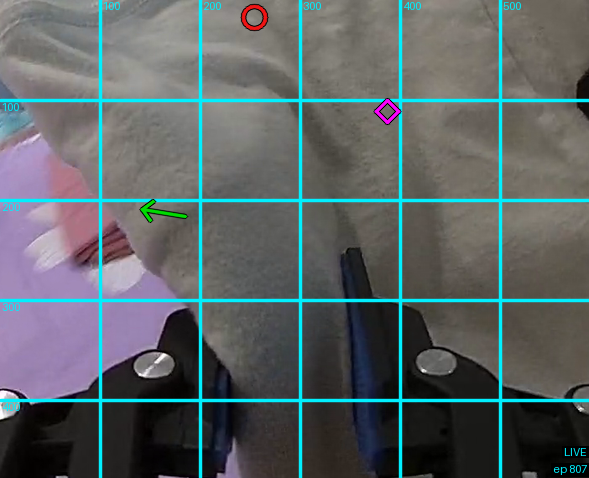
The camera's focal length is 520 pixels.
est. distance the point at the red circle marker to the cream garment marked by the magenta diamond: 52 mm.
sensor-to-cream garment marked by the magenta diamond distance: 153 mm.
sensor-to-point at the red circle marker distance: 152 mm.
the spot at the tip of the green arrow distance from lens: 97 mm.
